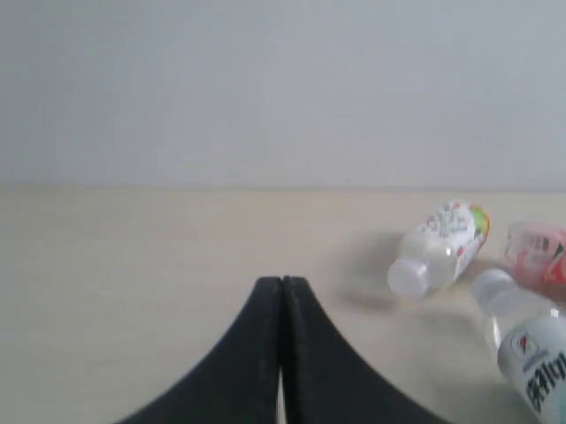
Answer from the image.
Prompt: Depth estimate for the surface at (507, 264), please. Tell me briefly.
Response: 20.0 inches, roughly.

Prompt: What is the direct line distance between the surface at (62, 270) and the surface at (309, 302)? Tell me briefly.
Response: Around 18.5 inches.

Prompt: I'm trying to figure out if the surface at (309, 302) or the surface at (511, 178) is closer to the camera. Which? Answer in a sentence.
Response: The surface at (309, 302) is closer to the camera.

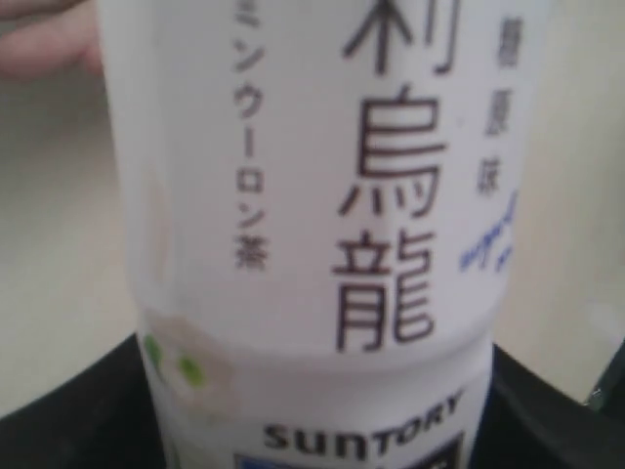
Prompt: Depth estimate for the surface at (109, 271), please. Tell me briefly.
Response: 8.9 inches, roughly.

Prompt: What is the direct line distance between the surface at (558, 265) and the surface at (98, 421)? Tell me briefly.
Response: Around 12.0 inches.

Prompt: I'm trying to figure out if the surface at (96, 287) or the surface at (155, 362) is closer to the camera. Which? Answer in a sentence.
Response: The surface at (155, 362) is closer to the camera.

